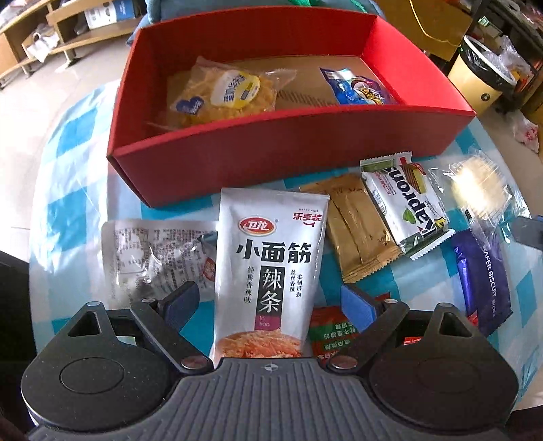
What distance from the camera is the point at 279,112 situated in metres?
0.127

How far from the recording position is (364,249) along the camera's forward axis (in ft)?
0.546

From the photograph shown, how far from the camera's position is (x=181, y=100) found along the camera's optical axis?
0.539 ft

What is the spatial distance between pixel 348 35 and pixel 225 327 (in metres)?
0.335

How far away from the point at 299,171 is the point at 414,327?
0.443 feet

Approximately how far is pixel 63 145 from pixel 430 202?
361 mm

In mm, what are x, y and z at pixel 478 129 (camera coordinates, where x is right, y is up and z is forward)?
(289, 139, 246)

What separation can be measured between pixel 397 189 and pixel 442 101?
117mm

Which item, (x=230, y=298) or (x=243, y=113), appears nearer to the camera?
(x=230, y=298)

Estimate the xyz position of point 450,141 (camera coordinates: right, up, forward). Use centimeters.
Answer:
(17.3, 8.4, 19.1)

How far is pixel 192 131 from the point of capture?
11.9 centimetres

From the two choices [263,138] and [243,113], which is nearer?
[263,138]

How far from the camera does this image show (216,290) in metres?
0.140

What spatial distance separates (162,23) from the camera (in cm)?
17.3

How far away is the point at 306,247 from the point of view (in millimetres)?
149

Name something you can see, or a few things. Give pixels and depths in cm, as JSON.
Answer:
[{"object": "red box", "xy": [272, 159], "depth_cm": 16.1}, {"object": "white spicy-strip bag", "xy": [272, 267], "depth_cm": 14.3}]

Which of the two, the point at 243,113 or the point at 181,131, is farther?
the point at 243,113

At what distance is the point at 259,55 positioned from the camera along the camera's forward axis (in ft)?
0.798
